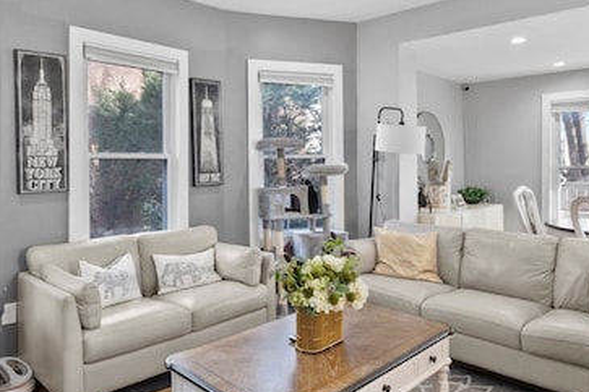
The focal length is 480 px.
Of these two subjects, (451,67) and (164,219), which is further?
(451,67)

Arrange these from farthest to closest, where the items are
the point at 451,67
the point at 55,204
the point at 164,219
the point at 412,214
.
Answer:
1. the point at 451,67
2. the point at 412,214
3. the point at 164,219
4. the point at 55,204

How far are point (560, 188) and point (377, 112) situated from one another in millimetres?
3171

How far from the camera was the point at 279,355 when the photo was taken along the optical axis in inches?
81.8

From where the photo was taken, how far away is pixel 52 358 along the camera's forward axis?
250 cm

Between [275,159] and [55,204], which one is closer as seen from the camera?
[55,204]

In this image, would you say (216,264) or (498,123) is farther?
(498,123)

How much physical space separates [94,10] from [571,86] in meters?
5.53

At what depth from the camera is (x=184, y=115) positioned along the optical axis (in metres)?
3.78

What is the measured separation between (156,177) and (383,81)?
227 centimetres

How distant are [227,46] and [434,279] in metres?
2.57

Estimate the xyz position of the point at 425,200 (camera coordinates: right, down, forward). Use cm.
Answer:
(148, 3, 550)

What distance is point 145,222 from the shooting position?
3721 millimetres

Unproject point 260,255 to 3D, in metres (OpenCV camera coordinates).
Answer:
(-0.26, 0.42, 3.51)

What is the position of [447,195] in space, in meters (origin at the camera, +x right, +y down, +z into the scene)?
(1.69, -0.03, 5.42)

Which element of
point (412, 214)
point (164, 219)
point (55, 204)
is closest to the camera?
point (55, 204)

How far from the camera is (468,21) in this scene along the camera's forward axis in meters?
3.85

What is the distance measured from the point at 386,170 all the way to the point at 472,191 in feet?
7.52

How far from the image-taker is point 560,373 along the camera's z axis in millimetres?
2631

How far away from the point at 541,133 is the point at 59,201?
5699mm

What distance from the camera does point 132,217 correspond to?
363 centimetres

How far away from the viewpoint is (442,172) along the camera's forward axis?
5437 millimetres

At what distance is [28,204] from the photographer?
2.98 meters
